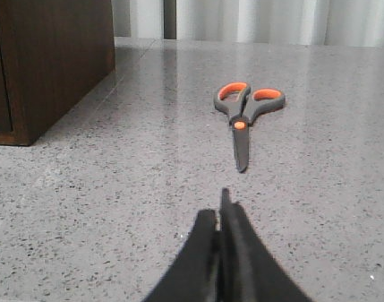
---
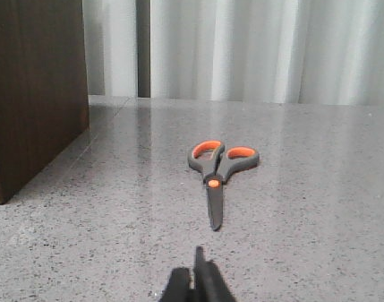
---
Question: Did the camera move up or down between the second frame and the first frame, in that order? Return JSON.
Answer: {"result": "down"}

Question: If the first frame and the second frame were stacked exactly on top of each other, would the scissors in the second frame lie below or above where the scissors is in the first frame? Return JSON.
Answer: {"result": "below"}

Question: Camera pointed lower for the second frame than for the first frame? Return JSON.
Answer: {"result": "no"}

